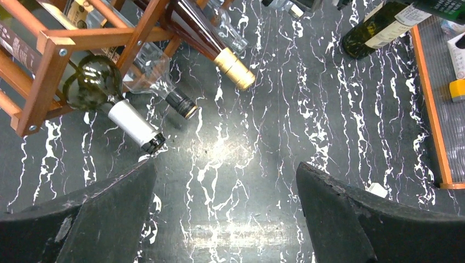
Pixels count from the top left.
The axial distance from the jaws to the wine bottle located at (x=89, y=87) is 0.128 meters.
The axial distance from the jaws to the dark bottle located at (x=185, y=20) is 0.244 meters.
The axial distance from the jaws to the wine rack located at (x=58, y=42) is 0.108 meters.
I need to move sideways to line up with the wine rack located at (x=58, y=42), and the move is 0.144 meters left.
